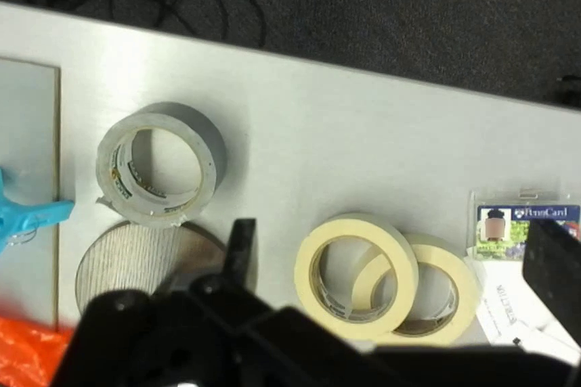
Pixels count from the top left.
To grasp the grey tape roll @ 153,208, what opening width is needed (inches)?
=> roughly 4.0 in
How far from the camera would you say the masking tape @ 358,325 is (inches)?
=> I'd say 18.0 in.
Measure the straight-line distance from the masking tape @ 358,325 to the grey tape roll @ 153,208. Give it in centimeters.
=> They're about 21.5 cm apart.
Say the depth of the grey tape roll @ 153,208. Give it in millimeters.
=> The camera is 445 mm from the grey tape roll @ 153,208.
